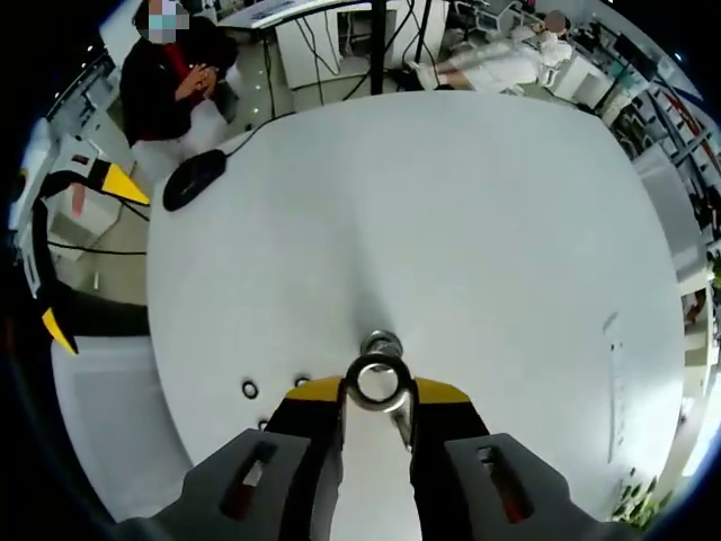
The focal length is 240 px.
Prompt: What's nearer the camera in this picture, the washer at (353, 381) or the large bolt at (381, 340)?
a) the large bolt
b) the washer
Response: b)

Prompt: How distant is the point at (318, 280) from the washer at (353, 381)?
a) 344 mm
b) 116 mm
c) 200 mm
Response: b)

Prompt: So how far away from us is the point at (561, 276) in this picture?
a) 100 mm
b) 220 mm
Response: b)

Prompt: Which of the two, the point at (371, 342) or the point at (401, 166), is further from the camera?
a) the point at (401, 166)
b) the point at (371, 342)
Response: a)

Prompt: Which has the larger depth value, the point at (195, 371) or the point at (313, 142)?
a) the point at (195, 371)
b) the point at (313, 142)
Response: b)

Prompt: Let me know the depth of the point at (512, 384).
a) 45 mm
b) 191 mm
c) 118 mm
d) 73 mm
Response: b)

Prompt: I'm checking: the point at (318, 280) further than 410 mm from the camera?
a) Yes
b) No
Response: b)

